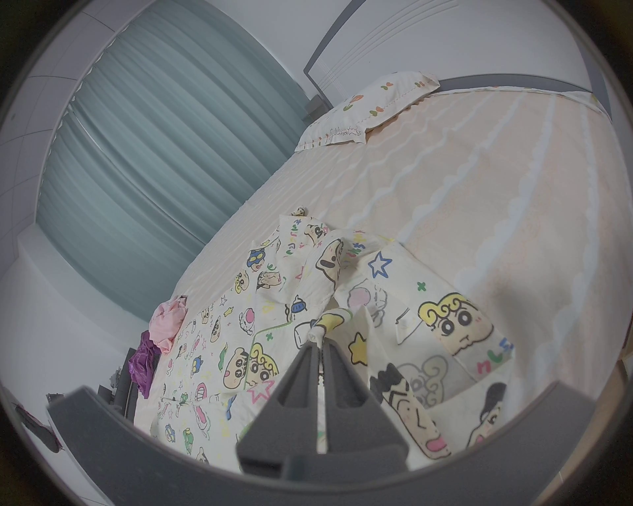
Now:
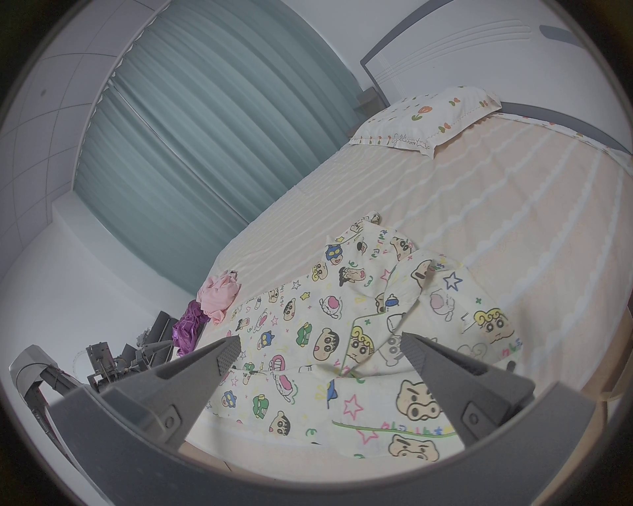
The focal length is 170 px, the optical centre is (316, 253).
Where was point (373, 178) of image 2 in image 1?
[309, 176]
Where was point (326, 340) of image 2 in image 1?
[238, 363]
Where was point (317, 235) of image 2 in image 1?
[251, 243]
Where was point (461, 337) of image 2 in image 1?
[399, 350]
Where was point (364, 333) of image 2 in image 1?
[264, 353]
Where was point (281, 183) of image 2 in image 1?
[238, 202]
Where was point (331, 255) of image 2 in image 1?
[252, 261]
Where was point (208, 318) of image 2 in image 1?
[159, 349]
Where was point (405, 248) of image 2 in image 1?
[319, 235]
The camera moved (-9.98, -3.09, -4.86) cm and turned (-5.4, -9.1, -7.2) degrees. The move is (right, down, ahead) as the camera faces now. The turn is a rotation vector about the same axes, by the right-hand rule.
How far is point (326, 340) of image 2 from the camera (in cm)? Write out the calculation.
Same point in image 1: (238, 363)
Lens distortion: too large to triangulate
Depth by eye ≈ 25.5 cm
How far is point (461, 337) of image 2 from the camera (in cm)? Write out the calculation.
Same point in image 1: (399, 350)
Lens distortion: too large to triangulate
Depth by eye ≈ 14.0 cm
